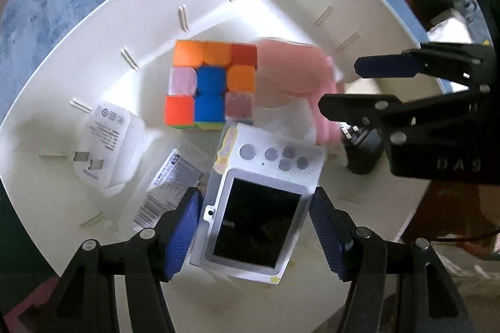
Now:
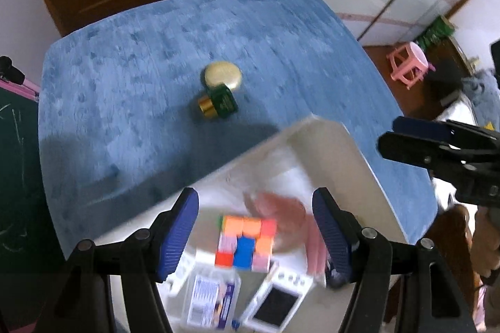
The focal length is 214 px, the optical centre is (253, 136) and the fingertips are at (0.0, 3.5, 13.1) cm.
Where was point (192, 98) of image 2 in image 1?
out of view
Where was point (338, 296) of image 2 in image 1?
[370, 185]
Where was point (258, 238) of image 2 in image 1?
[229, 68]
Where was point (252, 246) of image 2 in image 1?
[221, 81]
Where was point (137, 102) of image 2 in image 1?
out of view
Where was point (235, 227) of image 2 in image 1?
[191, 56]
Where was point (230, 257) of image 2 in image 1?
[188, 103]
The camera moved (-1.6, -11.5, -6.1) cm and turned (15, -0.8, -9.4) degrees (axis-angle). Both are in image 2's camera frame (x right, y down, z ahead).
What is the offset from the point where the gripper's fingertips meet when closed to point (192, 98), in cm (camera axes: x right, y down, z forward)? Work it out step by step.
Same point in image 1: out of view, so can't triangulate
Depth ≈ 28.8 cm
Right of the camera ≈ -8.6 cm
Down from the camera ≈ -5.4 cm
From the fingertips = (right, down, depth) - fingertips = (-8.6, -5.4, 28.8) - (0.0, 3.5, 13.1) = (-8.6, -8.9, 15.7) cm
Between the fingers? no
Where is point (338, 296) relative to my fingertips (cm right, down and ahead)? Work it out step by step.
Same point in image 1: (370, 185)
Lens distortion: too large to triangulate
Depth ≈ 21.7 cm
Right of the camera ≈ 11.8 cm
Down from the camera ≈ 22.3 cm
From the fingertips = (right, down, depth) - fingertips = (11.8, 22.3, 21.7) - (0.0, 3.5, 13.1) = (11.8, 18.8, 8.6) cm
Between the fingers? no
